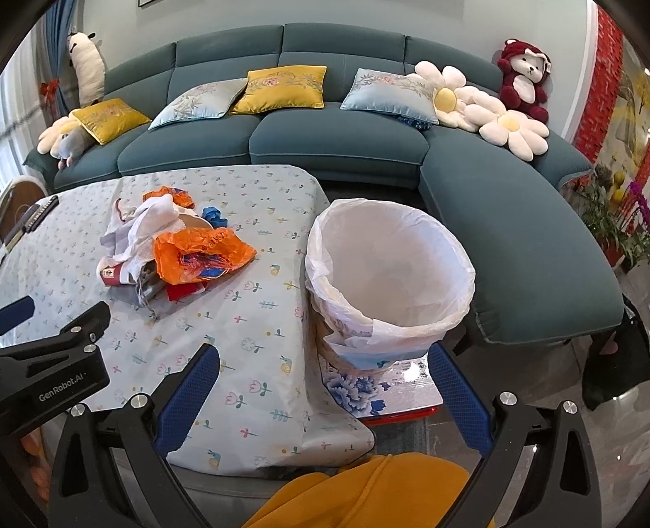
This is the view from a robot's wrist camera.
Between point (437, 82) and point (336, 378), what's closest to the camera? Answer: point (336, 378)
Between the tablecloth at (257, 327) and the bin at (389, 278), what's closest to the camera? Answer: the tablecloth
Between the yellow fabric at (365, 493) and point (445, 432), what's closest to the camera? Answer: the yellow fabric at (365, 493)
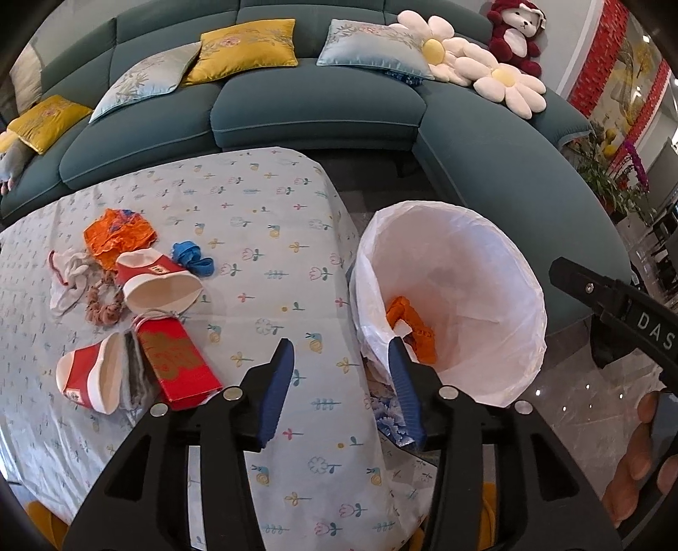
Between point (299, 237) and point (243, 290), what's closest to the camera? Answer: point (243, 290)
Between point (173, 217) and point (291, 496), what's closest to the camera? Answer: point (291, 496)
Between point (396, 98) and point (386, 205), what's closest to the camera? Answer: point (396, 98)
